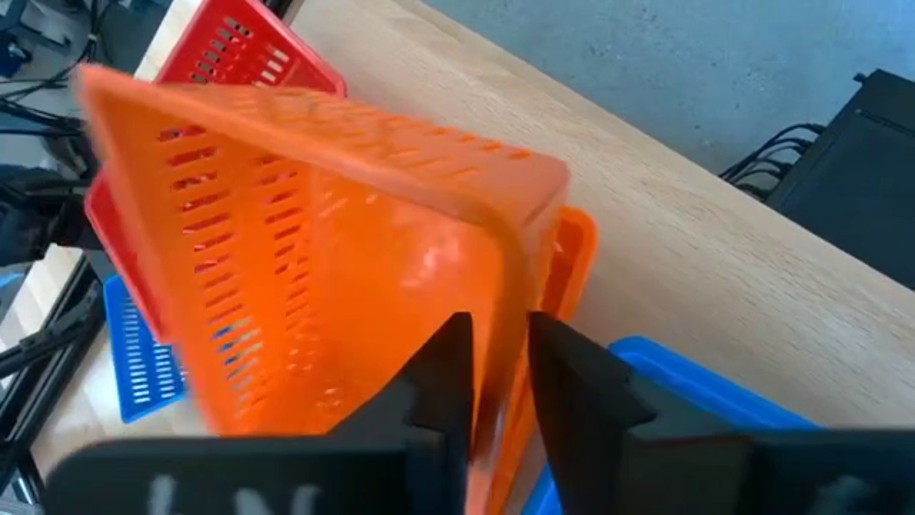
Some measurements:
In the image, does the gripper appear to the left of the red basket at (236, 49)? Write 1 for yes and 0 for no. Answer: 0
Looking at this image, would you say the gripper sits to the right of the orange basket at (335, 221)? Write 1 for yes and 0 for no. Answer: 1
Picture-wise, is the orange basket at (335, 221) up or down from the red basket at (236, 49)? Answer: Down
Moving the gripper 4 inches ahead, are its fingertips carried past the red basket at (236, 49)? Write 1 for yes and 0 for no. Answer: 0
